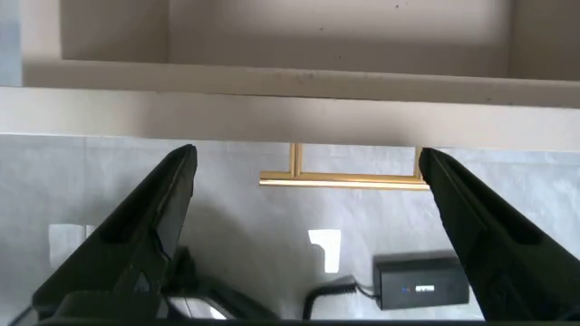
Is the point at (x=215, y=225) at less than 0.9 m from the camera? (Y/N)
Y.
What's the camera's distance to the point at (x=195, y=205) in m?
0.660 m.
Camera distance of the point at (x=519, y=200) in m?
0.655 m.
